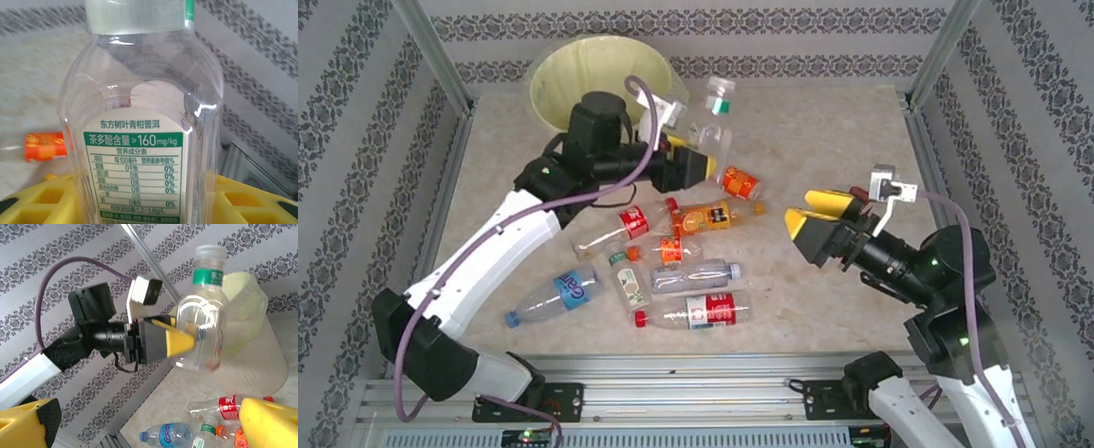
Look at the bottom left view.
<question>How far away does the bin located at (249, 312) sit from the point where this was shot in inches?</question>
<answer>15.0</answer>
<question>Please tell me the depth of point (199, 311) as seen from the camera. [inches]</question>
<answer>9.1</answer>
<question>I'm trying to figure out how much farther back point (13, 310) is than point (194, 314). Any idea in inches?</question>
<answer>17.4</answer>
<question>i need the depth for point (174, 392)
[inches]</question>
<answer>30.1</answer>
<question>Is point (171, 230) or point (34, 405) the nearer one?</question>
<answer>point (34, 405)</answer>
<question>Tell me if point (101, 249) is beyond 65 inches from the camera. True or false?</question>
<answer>False</answer>
